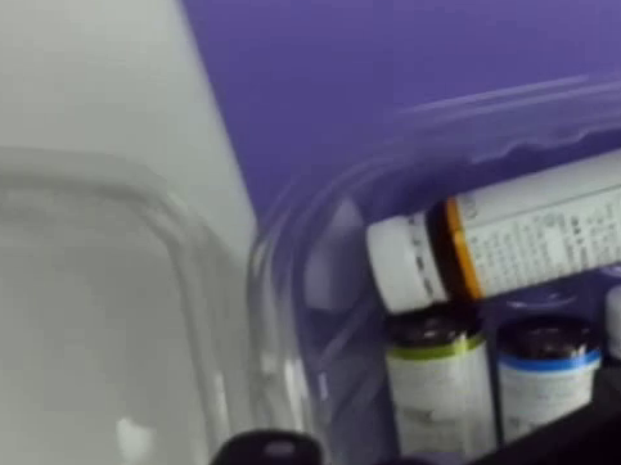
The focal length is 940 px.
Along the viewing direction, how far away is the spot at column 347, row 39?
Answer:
0.219 m.
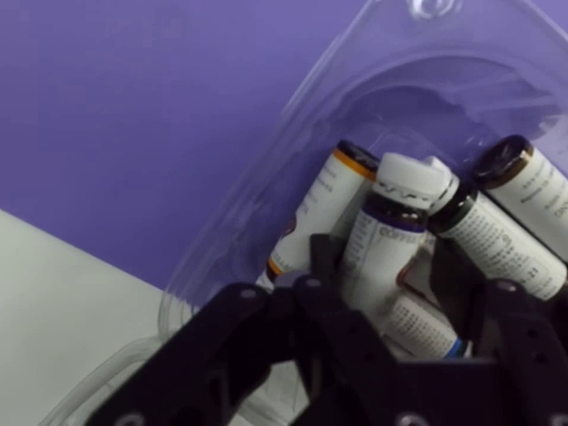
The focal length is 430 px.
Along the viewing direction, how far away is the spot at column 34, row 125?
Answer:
0.185 m.
